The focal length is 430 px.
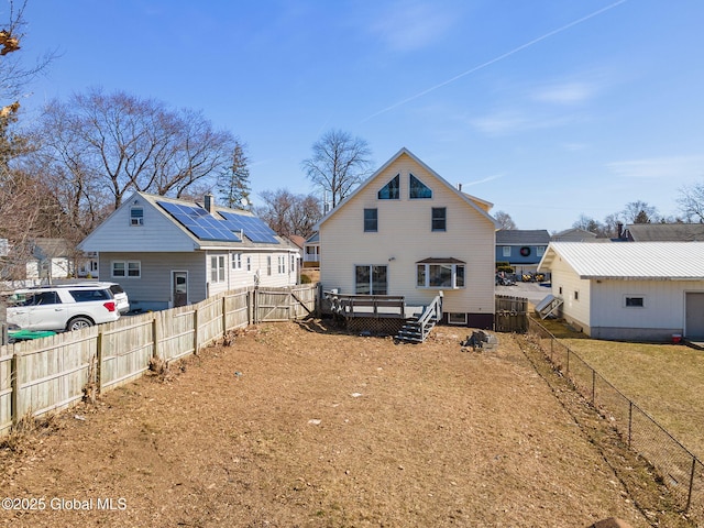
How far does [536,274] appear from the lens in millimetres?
53969

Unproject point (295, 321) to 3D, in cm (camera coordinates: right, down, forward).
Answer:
(-263, 268, 1997)

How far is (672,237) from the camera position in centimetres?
5231

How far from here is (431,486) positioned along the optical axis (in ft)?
21.6

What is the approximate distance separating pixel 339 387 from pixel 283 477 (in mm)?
4928

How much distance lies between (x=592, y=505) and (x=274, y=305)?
48.9ft

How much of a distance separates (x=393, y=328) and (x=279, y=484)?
13.3m

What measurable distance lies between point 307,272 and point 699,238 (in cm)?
4660

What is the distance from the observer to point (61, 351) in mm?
8227

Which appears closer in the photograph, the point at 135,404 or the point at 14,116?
the point at 14,116

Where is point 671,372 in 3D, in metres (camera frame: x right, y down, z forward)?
(11.15, 3.78, 14.98)

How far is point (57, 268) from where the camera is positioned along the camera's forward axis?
4125 centimetres

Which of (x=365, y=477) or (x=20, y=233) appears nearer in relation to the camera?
(x=365, y=477)

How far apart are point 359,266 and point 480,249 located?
246 inches

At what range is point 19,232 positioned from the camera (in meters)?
8.36

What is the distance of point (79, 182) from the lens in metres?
38.2

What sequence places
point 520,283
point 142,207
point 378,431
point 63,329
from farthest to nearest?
point 520,283, point 142,207, point 63,329, point 378,431

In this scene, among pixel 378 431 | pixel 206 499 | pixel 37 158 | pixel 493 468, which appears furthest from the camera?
pixel 37 158

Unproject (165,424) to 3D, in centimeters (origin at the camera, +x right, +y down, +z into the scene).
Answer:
(-365, 314, 842)

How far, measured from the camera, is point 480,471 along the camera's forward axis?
7160mm

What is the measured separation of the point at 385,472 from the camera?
696cm

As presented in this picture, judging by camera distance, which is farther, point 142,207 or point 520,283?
point 520,283

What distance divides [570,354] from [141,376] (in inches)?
587
